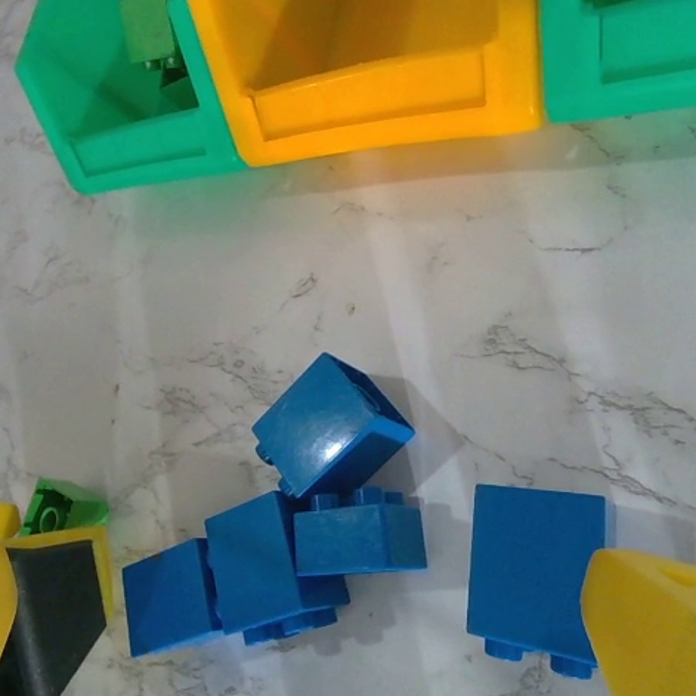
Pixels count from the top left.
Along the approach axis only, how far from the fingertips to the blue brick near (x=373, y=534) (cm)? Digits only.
6.3
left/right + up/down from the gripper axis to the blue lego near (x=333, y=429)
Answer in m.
right by 0.011 and down by 0.028
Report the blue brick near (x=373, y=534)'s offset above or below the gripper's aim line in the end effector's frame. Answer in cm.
down by 4.7
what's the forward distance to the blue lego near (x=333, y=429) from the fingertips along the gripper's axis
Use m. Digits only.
0.090
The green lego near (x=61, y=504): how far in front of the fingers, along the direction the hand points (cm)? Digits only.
14.2
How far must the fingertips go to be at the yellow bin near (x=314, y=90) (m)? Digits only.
0.178
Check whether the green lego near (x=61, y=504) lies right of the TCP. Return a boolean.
False
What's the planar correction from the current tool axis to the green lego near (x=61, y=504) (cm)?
left by 10.9 and down by 10.2
